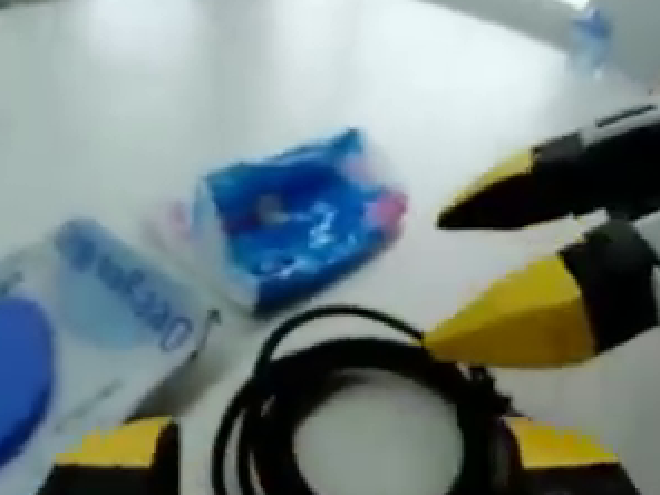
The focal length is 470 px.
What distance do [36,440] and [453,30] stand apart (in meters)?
1.263

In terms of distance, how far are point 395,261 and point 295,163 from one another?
0.079 meters

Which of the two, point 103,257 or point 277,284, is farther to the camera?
point 277,284

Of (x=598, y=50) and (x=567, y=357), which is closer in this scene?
(x=567, y=357)

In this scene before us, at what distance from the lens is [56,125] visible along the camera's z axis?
33.4 centimetres

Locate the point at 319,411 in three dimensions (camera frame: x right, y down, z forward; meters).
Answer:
(-0.004, 0.065, 0.181)

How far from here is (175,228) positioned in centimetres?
25.8

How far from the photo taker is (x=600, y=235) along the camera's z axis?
0.118 metres

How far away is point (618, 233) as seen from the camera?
114 millimetres

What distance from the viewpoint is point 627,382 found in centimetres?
21.5

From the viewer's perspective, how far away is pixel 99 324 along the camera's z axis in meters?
0.178

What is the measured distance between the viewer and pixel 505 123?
1.718 feet

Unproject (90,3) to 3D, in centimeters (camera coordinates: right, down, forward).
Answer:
(-49.1, -49.1, 78.2)

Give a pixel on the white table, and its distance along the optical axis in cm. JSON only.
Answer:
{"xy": [3, 105], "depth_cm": 35.2}

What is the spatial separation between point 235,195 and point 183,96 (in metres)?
0.243

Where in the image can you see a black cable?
(348, 451)

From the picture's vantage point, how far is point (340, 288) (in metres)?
0.242

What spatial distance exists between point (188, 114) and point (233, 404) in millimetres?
288

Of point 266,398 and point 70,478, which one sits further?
point 266,398
